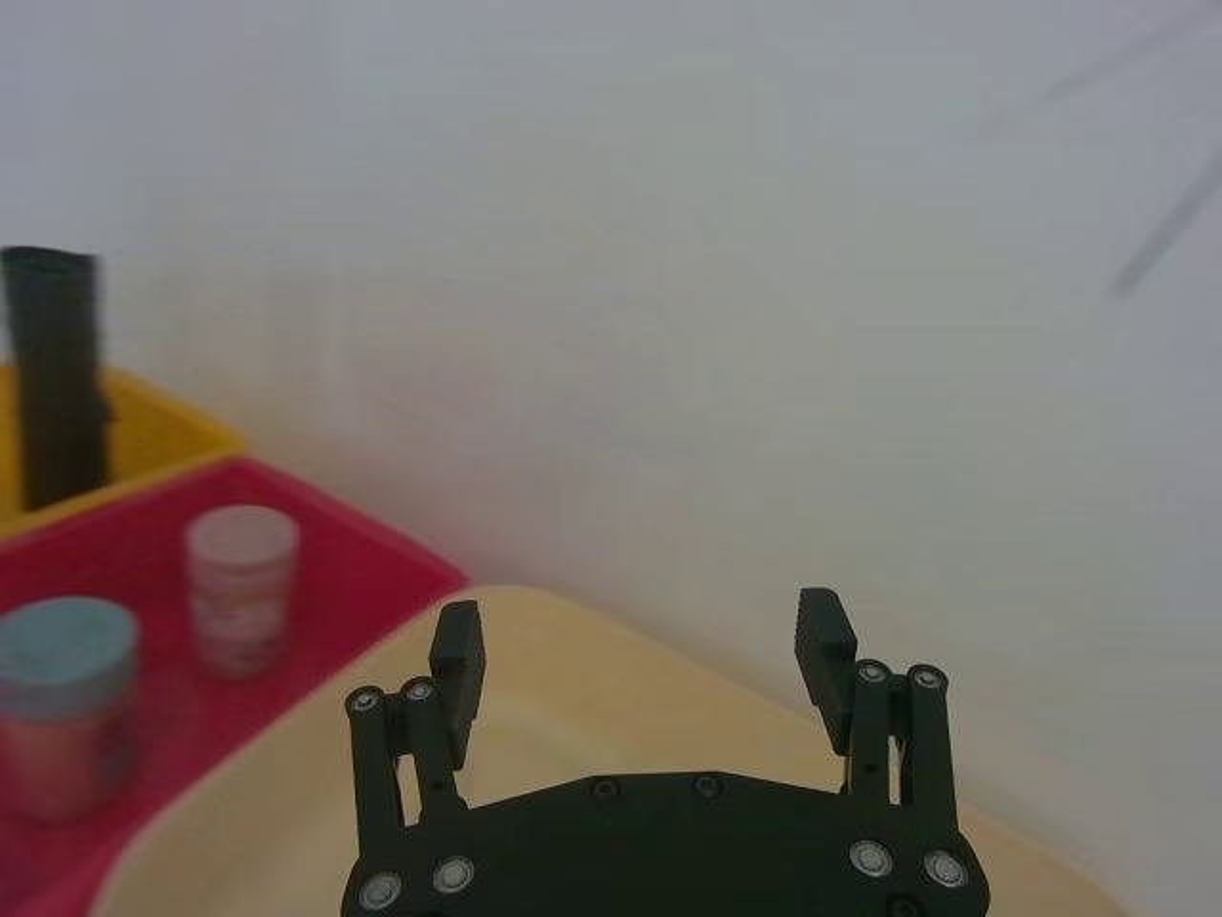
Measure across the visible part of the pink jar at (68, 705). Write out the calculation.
Actual size: about 9.1 cm
Edges: (68, 598), (68, 818)
Apparent size = 818 - 598 = 220 px
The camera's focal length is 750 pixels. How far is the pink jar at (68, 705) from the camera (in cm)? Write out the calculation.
Distance = focal length * actual size / apparent size = 750 * 9.1 / 220 = 31.0 cm
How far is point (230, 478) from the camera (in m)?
0.436
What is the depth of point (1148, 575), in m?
0.286
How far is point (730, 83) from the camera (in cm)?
30.4
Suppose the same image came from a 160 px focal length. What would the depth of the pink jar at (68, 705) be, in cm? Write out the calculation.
Distance = focal length * actual size / apparent size = 160 * 9.1 / 220 = 6.6 cm
